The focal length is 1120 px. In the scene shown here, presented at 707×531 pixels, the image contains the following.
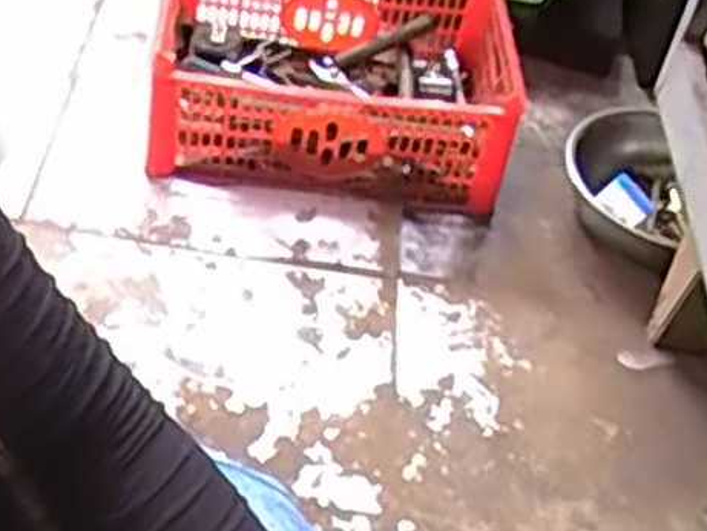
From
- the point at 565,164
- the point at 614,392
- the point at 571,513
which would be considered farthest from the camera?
the point at 565,164

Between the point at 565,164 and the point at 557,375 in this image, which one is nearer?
the point at 557,375

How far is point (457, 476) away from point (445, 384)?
10.2cm

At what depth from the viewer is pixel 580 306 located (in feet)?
3.81

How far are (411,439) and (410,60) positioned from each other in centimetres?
48.5

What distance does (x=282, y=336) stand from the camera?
42.40 inches

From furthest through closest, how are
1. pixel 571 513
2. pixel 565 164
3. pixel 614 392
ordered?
pixel 565 164 → pixel 614 392 → pixel 571 513

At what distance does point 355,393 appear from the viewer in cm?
105.3

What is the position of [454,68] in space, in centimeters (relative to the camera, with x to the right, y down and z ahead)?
(11.6, -22.7, 129.6)

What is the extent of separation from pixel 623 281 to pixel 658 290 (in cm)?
3.8

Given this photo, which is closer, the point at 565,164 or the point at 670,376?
the point at 670,376

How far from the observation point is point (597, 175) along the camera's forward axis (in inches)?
49.70

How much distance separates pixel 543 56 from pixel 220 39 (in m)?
0.42

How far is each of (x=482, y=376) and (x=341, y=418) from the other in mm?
151

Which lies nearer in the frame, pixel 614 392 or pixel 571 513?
pixel 571 513

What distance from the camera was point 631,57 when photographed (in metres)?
1.40

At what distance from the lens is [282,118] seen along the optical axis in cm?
113.6

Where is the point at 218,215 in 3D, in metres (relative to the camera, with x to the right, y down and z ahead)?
(-0.140, -0.052, 1.160)

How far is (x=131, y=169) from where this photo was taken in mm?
1296

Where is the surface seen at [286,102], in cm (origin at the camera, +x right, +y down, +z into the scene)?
(-6.8, -16.5, 112.6)

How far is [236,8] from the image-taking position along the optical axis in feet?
4.16

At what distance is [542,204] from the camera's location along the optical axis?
1.25 m

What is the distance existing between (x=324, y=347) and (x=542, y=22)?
57.4cm
